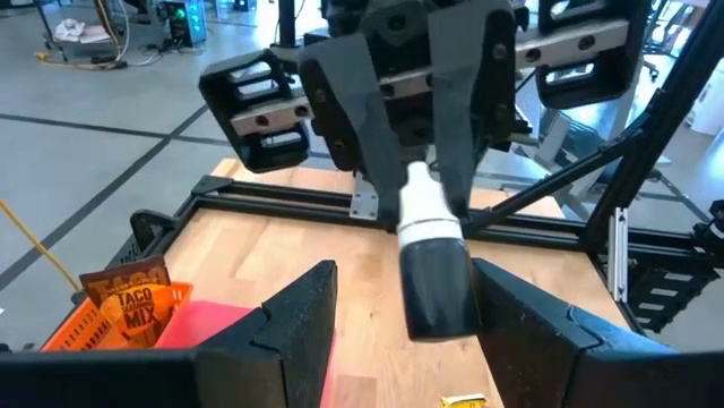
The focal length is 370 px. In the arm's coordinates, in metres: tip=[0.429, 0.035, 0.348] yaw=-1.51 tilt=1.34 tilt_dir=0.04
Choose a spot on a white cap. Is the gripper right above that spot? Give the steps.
White cap: pixel (428, 221)
Where the gripper would land: (398, 271)
Error right in the picture ≈ 0.005 m
Error up in the picture ≈ 0.000 m
Picture right, in the arm's axes = (cos(yaw), sin(yaw)) = (cos(-1.51), sin(-1.51)) = (0.061, -0.998)
Picture up, in the arm's axes = (-sin(yaw), cos(yaw)) = (0.998, 0.061)
Move = error right × picture right + error up × picture up = 0.005 × (0.061, -0.998) + 0.000 × (0.998, 0.061) = (0.000, -0.005) m
Target = tip + move = (0.429, 0.035) + (0.000, -0.005) = (0.429, 0.030) m
Length of the move = √(0.000² + (-0.005)²) = 0.005 m
Lined up (within 0.02 m)? 0.005 < 0.02, so yes
